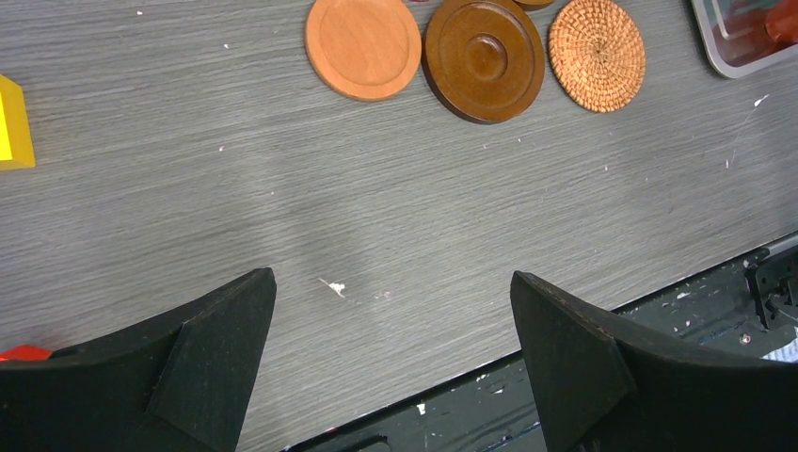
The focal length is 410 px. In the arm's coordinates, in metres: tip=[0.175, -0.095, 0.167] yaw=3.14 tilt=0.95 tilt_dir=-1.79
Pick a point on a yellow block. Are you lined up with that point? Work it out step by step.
Yellow block: at (18, 157)
Where the gripper would land, going straight down: (332, 261)
Offset right in the picture ≈ -0.184 m
Offset up in the picture ≈ 0.063 m
Picture right, in the arm's axes = (cos(yaw), sin(yaw)) = (cos(3.14), sin(3.14)) = (-1.000, 0.002)
Picture up, in the arm's axes = (-sin(yaw), cos(yaw)) = (-0.002, -1.000)
Move = offset right × picture right + offset up × picture up = -0.184 × (-1.000, 0.002) + 0.063 × (-0.002, -1.000) = (0.184, -0.063) m
Target = tip + move = (0.175, -0.095) + (0.184, -0.063) = (0.359, -0.158) m
Length of the move = √(0.184² + (-0.063)²) = 0.194 m
Lined up (within 0.02 m)? 0.194 ≥ 0.02, so no
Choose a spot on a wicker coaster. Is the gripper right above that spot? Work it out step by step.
Wicker coaster: at (597, 52)
Where the gripper would land, going straight down: (332, 261)
Offset right in the picture ≈ 0.241 m
Offset up in the picture ≈ 0.190 m
Picture right, in the arm's axes = (cos(yaw), sin(yaw)) = (cos(3.14), sin(3.14)) = (-1.000, 0.002)
Picture up, in the arm's axes = (-sin(yaw), cos(yaw)) = (-0.002, -1.000)
Move = offset right × picture right + offset up × picture up = 0.241 × (-1.000, 0.002) + 0.190 × (-0.002, -1.000) = (-0.241, -0.190) m
Target = tip + move = (0.175, -0.095) + (-0.241, -0.190) = (-0.066, -0.285) m
Length of the move = √((-0.241)² + (-0.190)²) = 0.307 m
Lined up (within 0.02 m)? 0.307 ≥ 0.02, so no
